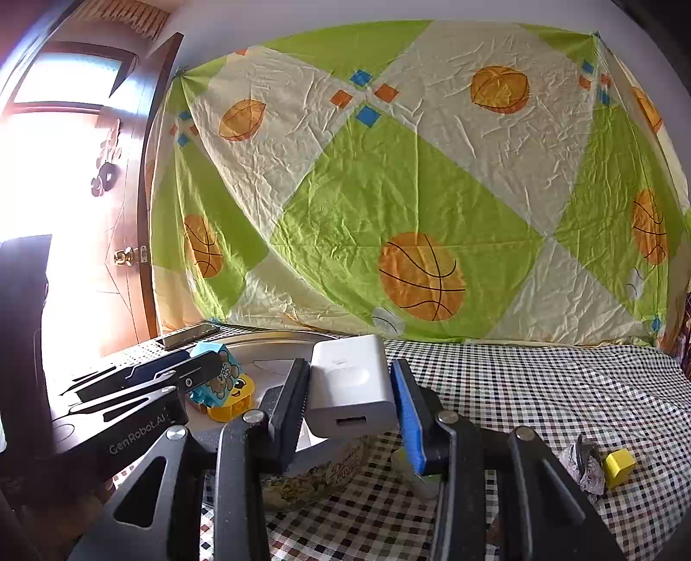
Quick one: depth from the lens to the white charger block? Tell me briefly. 101 mm from the camera.
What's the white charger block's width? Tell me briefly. About 34 mm.
